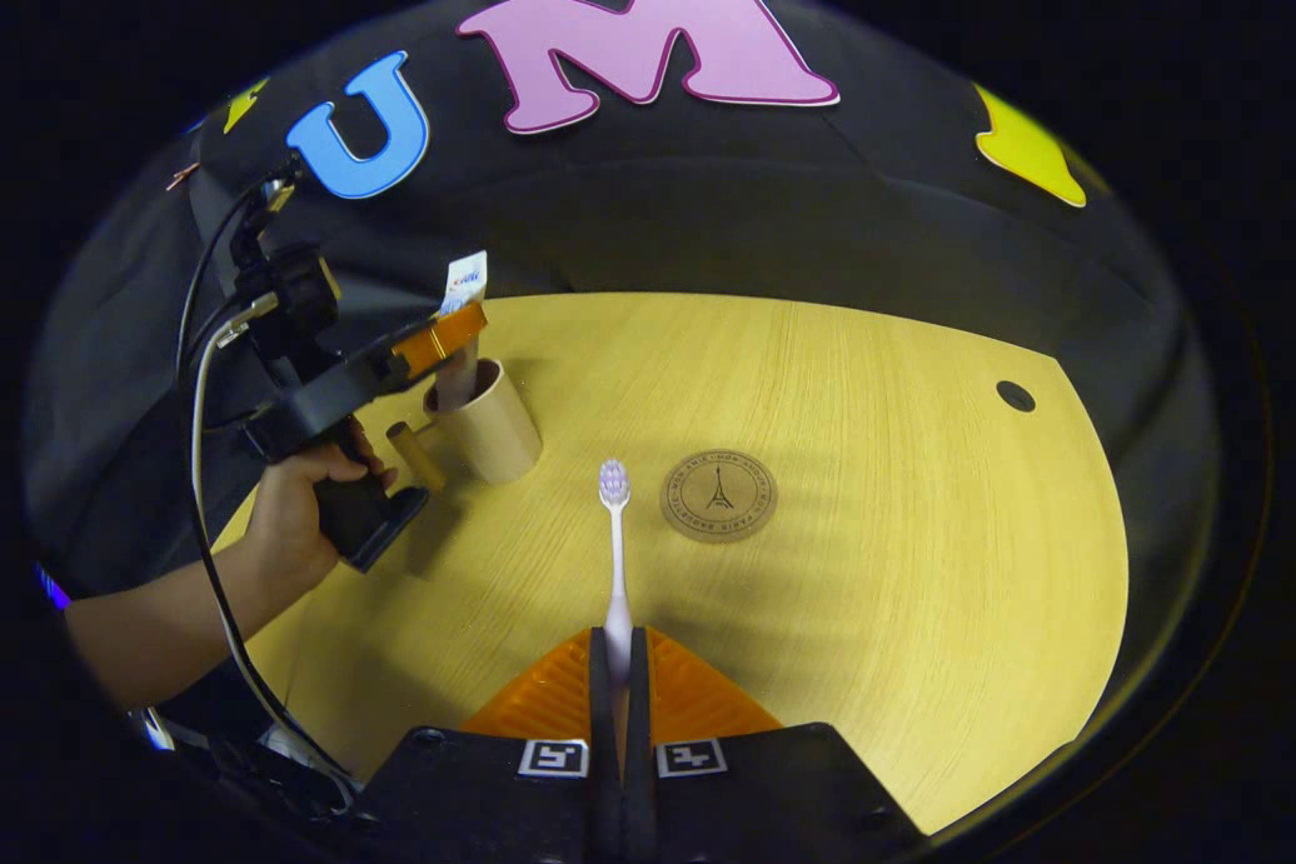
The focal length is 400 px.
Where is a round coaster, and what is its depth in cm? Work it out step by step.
Pixel: (719, 495)
Edges: (661, 497), (776, 497)
Apparent span = 776 - 661 = 115 px
Physical span ≈ 9.3 cm
Depth = focal length · physical span / apparent span = 400 · 9.3 / 115 = 32.3 cm
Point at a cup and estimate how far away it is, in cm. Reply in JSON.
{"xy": [486, 423], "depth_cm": 32.6}
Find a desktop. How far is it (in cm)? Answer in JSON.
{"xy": [863, 500], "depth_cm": 26.6}
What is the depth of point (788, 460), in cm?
31.4
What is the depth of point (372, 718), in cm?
23.1
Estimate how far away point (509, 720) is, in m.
0.08
